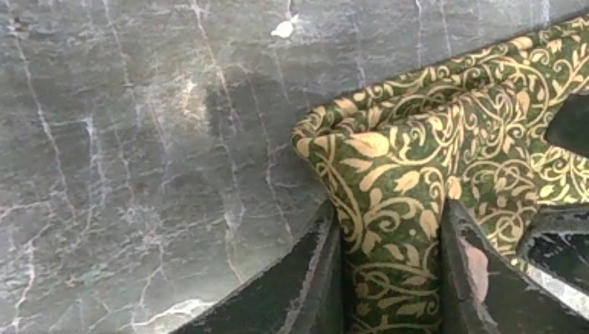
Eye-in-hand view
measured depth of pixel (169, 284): 15.0 centimetres.
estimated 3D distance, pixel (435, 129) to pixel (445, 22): 5.5 centimetres.
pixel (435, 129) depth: 12.2 centimetres.
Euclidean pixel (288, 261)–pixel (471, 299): 3.2 centimetres.
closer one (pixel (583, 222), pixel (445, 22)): Pixel (583, 222).
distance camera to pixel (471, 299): 8.9 centimetres.
